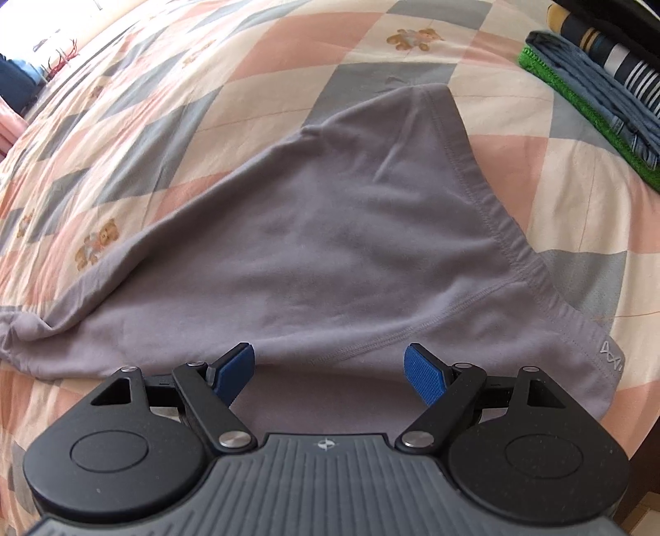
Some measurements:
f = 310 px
the point at x=408, y=334 camera range	7 in
the point at x=535, y=444 camera range	2 in
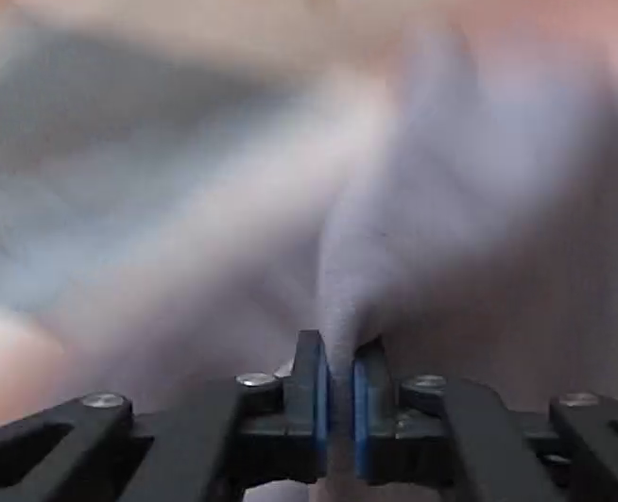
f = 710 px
the point at x=350, y=67 camera range	10 in
the point at x=58, y=22 camera range	10 in
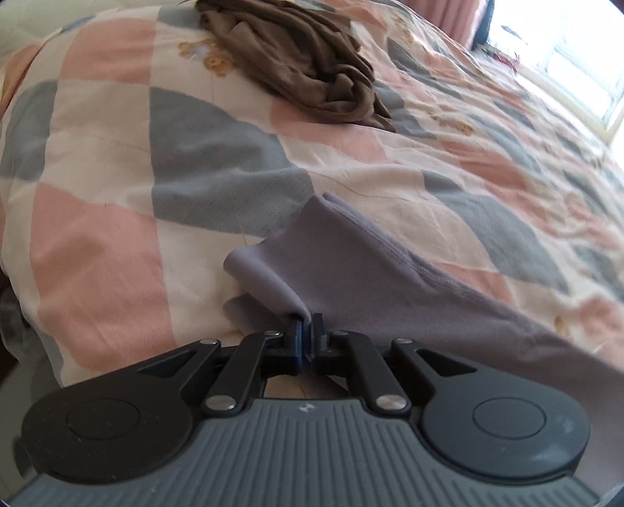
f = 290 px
the point at x=129, y=343 camera range	6 in
the point at x=143, y=174 camera range	8 in
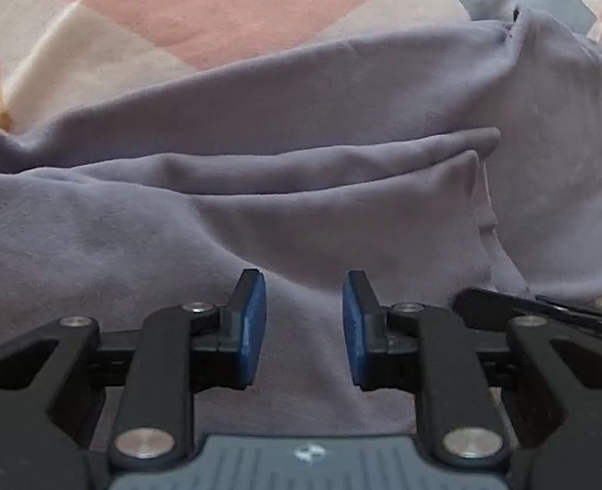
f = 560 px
the point at x=64, y=87 camera range	7 in
the point at x=178, y=2 camera range	8 in
